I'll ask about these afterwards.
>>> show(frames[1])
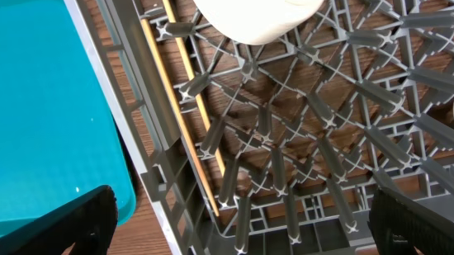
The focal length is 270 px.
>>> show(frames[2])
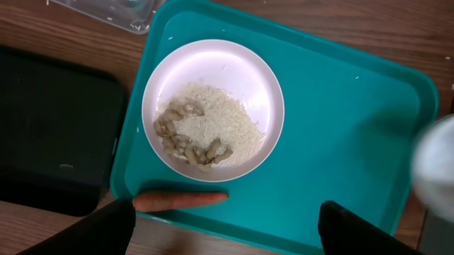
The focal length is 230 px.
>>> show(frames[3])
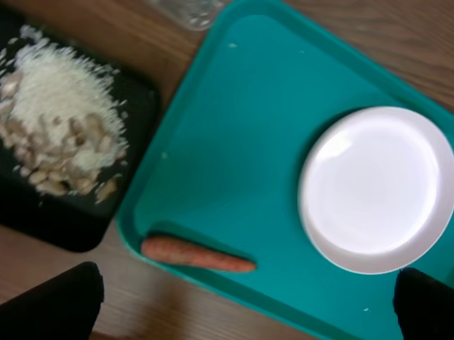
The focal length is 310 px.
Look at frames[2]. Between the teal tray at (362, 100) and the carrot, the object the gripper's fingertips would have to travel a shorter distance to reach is the carrot.
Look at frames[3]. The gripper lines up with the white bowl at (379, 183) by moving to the right.
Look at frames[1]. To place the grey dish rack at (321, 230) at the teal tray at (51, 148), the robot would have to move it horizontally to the left in the image.
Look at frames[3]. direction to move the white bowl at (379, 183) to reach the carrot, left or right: left
